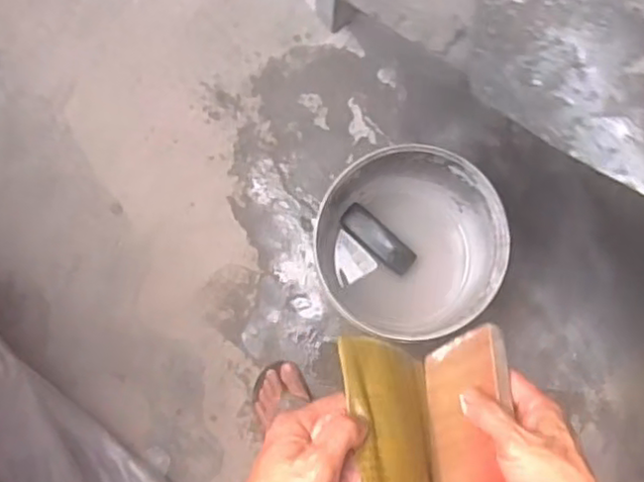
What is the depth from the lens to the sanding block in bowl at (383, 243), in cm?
121.5
